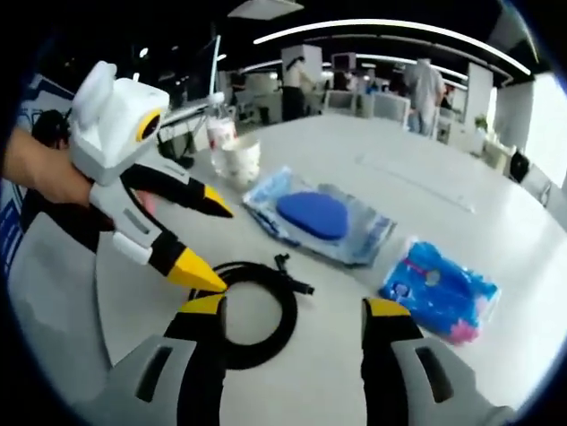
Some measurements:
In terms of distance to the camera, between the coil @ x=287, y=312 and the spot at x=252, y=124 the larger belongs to the spot at x=252, y=124.
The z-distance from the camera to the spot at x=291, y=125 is 74.2 cm.
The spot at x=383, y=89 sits 162.9 cm from the camera.
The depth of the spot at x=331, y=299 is 17.0 cm.
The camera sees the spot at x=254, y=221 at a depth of 26.9 cm.
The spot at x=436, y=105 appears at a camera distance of 151.0 cm.
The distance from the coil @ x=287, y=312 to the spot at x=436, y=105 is 276.2 cm.
